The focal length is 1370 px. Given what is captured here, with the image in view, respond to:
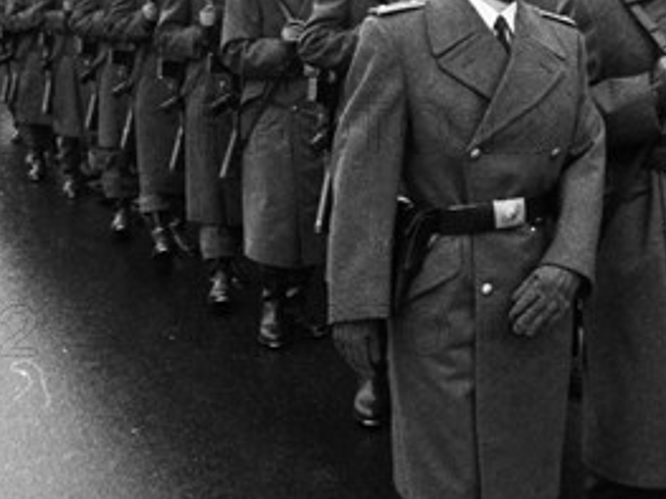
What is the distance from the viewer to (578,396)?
6558 mm

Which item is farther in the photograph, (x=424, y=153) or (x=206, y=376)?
(x=206, y=376)

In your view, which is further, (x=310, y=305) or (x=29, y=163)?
(x=29, y=163)

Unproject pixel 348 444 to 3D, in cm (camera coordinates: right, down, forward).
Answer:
(7, 83, 589)

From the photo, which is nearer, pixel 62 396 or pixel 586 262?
pixel 586 262

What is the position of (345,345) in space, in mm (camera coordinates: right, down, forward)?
(35, 261, 3737)

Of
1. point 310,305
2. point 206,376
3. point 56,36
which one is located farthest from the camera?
point 56,36

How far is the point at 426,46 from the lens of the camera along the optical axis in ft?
12.2

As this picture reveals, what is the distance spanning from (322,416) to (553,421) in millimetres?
2508

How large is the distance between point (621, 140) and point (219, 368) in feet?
11.0

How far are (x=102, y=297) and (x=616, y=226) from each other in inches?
188

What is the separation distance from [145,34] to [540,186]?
6153 mm

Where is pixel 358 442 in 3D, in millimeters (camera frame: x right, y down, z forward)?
(111, 828, 5919)

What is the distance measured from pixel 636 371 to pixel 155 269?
5.46 metres

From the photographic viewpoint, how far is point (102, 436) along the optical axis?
5.95 m

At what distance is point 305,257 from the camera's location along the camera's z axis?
735 centimetres

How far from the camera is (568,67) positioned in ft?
12.4

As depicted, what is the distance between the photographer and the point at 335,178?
12.5 ft

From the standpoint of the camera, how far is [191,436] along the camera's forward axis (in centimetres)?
597

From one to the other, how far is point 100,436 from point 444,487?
8.47 ft

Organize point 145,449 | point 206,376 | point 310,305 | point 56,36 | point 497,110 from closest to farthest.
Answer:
point 497,110, point 145,449, point 206,376, point 310,305, point 56,36

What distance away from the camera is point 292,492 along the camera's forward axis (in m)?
5.34

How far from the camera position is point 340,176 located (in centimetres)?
376
